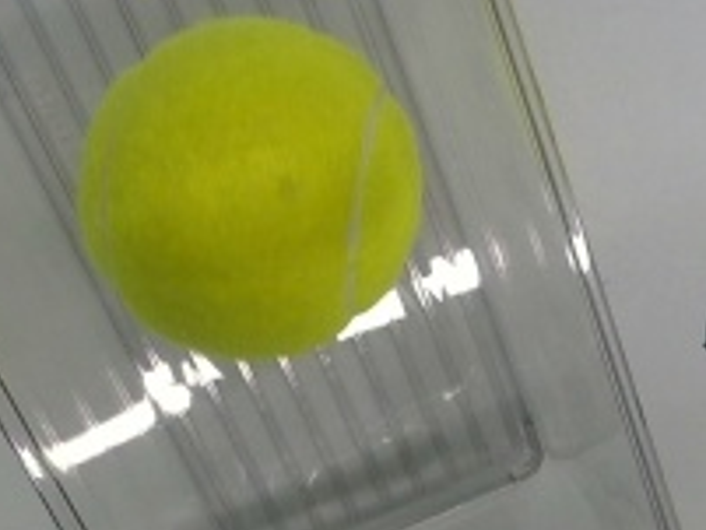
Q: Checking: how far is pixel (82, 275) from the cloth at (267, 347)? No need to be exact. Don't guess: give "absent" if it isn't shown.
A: absent
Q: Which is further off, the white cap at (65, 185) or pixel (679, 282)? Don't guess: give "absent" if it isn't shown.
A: absent
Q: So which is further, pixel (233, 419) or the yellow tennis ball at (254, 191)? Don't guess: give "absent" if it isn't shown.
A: Pixel (233, 419).
